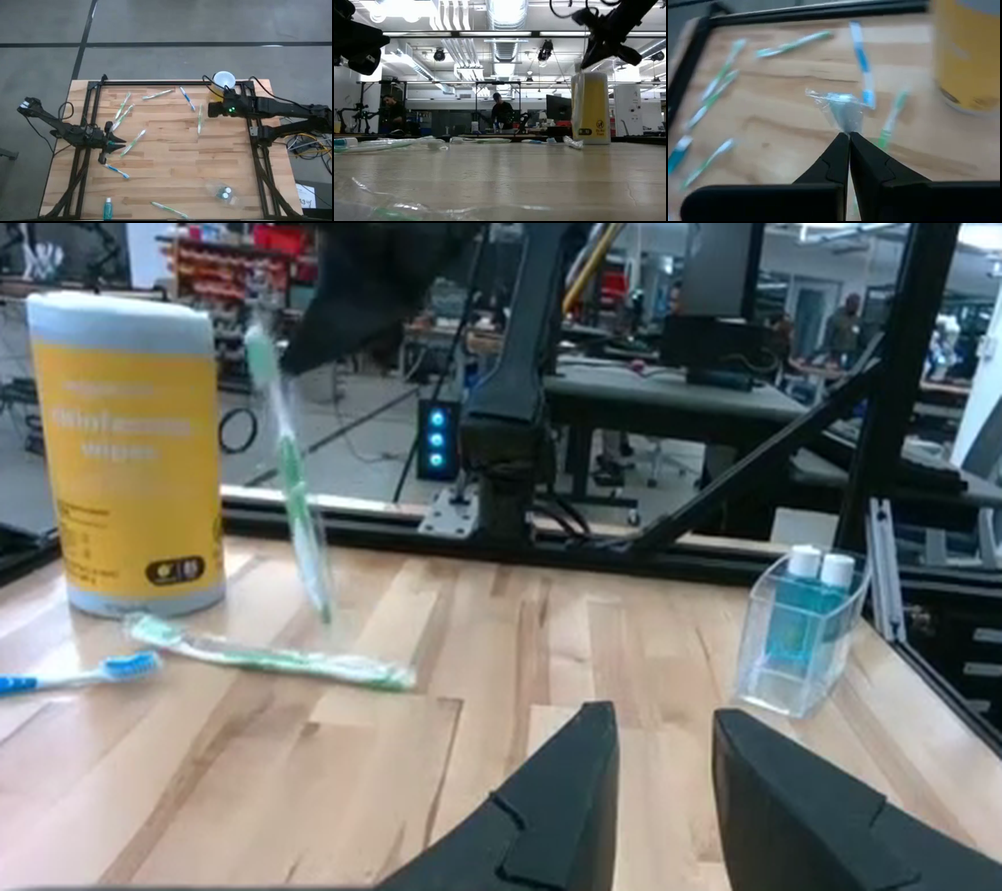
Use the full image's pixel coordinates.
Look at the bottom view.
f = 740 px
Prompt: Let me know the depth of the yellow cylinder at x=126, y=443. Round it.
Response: ~43cm

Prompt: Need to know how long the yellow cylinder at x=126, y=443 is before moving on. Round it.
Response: ~19cm

